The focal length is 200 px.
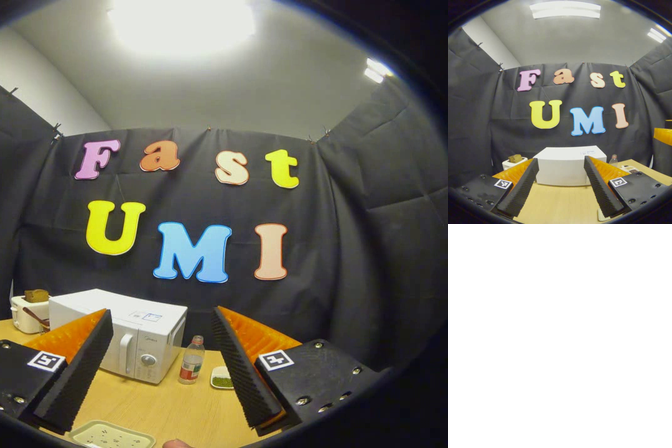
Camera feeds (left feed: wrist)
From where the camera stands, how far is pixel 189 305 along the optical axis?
0.844 m

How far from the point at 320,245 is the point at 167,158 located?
0.930 meters

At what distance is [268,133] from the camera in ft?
3.647

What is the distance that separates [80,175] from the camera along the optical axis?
93.9cm

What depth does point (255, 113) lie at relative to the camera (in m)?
2.110

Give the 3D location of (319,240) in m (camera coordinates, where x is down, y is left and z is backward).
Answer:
(0.082, -0.464, -0.891)

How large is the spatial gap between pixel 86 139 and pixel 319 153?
1476mm

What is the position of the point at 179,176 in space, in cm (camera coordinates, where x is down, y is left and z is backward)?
(-28.2, 22.4, -99.4)

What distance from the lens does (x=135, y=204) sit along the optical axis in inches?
36.62

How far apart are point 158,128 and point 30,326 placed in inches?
53.36

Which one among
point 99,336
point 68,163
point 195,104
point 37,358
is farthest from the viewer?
point 195,104

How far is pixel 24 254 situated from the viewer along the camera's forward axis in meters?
0.754

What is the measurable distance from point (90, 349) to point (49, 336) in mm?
28

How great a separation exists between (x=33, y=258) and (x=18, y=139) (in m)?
0.971

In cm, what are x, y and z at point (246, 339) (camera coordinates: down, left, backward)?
(8.0, -2.0, -10.7)

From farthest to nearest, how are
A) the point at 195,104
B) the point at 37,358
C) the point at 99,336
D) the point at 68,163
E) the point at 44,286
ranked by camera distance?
1. the point at 195,104
2. the point at 68,163
3. the point at 44,286
4. the point at 99,336
5. the point at 37,358

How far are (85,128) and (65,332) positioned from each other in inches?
110.82

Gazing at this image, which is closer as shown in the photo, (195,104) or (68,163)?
(68,163)

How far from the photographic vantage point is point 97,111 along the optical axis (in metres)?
2.014

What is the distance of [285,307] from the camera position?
841mm

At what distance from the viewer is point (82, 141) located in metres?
1.011

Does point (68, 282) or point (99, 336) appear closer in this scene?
point (99, 336)

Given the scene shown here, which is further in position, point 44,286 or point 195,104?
point 195,104
